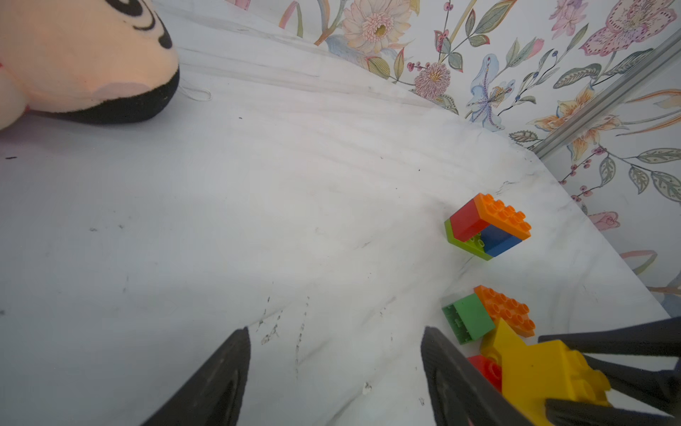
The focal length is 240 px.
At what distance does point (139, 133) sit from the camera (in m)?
0.197

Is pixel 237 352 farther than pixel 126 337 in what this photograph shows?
No

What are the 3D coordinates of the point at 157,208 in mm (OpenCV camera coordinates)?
(-128, 1, 169)

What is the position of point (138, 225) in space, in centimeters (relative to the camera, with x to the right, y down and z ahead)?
(-13.1, 1.1, 15.8)

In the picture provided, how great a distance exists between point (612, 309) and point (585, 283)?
0.049 m

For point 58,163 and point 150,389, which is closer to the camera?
point 150,389

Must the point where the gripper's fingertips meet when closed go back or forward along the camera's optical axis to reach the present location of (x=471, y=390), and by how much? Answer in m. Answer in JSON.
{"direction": "back", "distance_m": 0.031}

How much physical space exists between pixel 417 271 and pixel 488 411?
0.620 ft

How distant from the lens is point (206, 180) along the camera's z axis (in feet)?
0.650

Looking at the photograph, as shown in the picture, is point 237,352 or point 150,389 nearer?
point 237,352

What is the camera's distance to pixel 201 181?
195mm

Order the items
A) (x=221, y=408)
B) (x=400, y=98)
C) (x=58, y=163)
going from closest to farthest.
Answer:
1. (x=221, y=408)
2. (x=58, y=163)
3. (x=400, y=98)

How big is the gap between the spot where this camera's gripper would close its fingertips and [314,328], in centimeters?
8.0

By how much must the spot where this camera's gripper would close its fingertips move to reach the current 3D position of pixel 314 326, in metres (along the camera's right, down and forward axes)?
(-0.016, 0.028, 0.073)

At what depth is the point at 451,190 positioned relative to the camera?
0.368m

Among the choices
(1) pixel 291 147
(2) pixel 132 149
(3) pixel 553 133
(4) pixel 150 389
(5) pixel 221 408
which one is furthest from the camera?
(3) pixel 553 133

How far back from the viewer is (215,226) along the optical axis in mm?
179

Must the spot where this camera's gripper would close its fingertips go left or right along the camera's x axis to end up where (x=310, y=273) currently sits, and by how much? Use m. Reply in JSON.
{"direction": "left", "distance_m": 0.021}

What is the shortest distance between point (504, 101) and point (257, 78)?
657mm

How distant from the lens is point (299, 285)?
18.1cm

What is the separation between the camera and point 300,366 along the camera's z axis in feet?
0.496

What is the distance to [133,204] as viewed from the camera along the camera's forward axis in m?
0.164

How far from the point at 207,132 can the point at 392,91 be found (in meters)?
0.404

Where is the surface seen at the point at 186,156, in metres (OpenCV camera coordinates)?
(-0.129, -0.041, 0.203)

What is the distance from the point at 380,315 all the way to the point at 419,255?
3.42 inches

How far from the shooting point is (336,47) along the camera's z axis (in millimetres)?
517

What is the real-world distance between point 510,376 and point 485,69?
2.127 ft
